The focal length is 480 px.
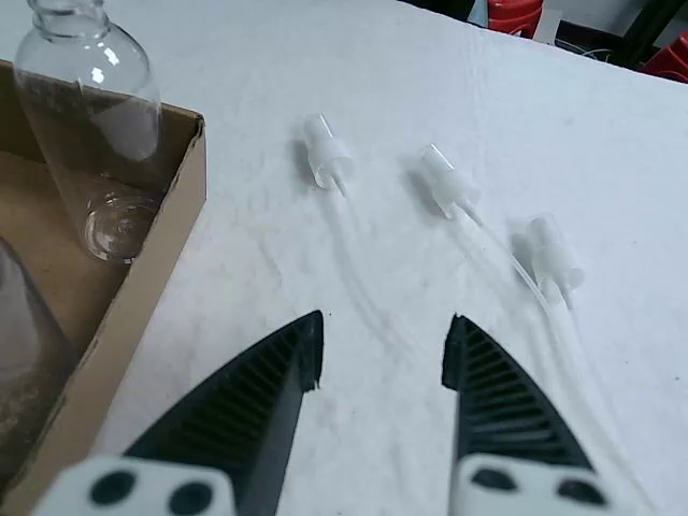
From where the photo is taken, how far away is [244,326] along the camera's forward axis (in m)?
0.21

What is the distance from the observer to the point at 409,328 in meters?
0.23

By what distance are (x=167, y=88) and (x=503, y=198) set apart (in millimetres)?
210

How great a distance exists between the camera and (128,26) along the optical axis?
12.25 inches

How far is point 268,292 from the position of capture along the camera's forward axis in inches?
8.81

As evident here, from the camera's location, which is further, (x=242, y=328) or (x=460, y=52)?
(x=460, y=52)

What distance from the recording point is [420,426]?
20.3cm

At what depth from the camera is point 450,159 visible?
0.30 metres

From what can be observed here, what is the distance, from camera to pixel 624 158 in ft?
1.11

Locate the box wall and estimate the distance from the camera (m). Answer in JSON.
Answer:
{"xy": [171, 215], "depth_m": 0.196}

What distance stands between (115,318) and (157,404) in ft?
0.14

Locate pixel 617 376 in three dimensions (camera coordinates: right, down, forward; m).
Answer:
(0.128, 0.058, 0.237)

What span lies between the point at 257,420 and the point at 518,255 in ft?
0.69

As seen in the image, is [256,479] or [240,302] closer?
[256,479]

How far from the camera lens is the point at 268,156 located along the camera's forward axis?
273 millimetres

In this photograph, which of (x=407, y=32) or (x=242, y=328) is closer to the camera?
(x=242, y=328)

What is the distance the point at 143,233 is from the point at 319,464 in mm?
121

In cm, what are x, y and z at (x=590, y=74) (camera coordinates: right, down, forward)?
(19.0, -14.8, 39.1)
